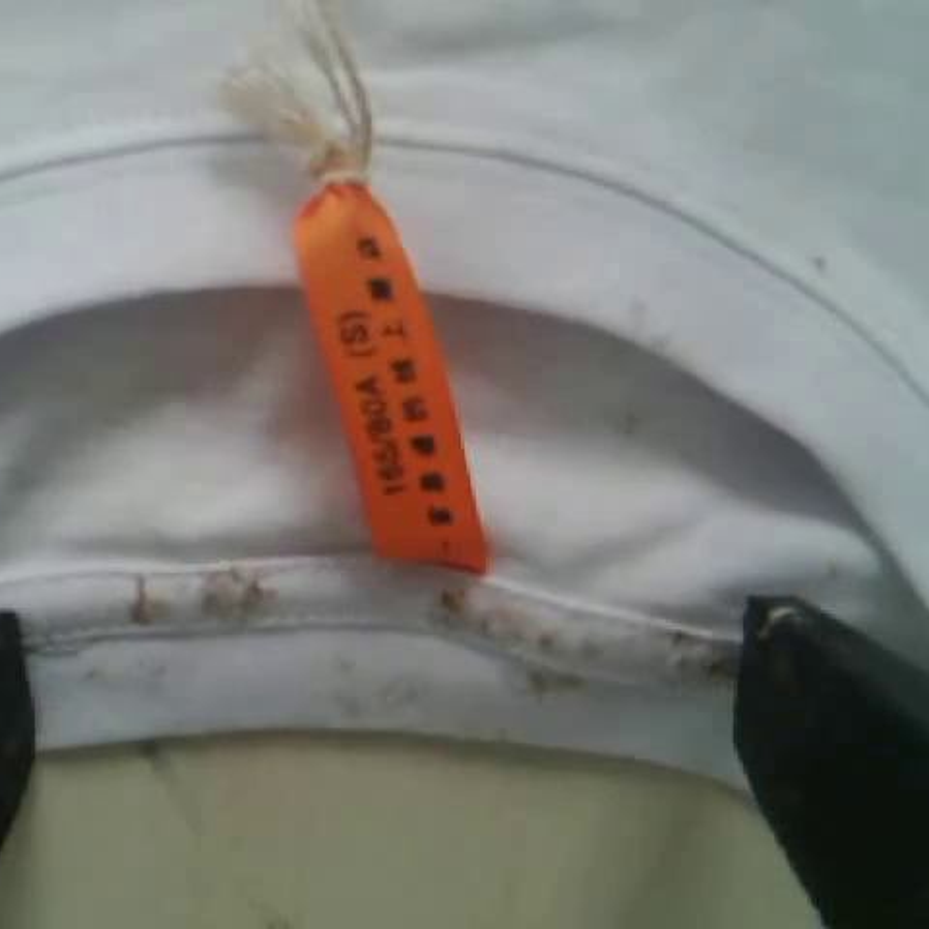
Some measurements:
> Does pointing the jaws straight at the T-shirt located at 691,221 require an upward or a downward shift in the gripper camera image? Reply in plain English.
Needs to go up.
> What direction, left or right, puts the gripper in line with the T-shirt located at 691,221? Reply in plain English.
Right, judging by the image.
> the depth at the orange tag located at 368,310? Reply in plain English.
10.6 cm from the camera.
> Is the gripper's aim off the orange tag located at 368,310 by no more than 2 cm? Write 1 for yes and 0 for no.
0
